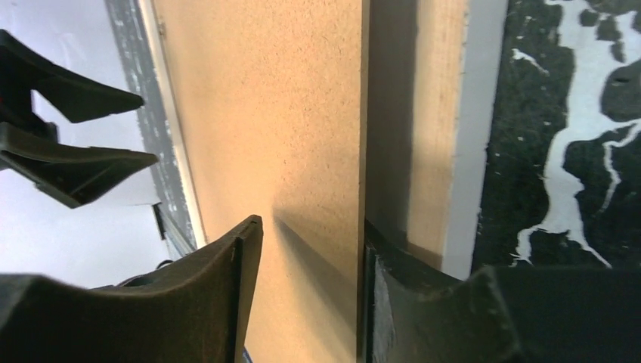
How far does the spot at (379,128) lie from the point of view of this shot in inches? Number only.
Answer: 4.9
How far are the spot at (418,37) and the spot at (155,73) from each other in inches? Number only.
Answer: 16.3
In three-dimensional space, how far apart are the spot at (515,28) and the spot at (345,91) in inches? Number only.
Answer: 2.0
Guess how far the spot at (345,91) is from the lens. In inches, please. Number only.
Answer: 4.0
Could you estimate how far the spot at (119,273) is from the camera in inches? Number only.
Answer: 29.9
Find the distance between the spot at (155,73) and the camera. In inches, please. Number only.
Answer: 16.5
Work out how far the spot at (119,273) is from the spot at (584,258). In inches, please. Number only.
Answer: 34.7
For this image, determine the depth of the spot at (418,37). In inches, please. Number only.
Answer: 4.0
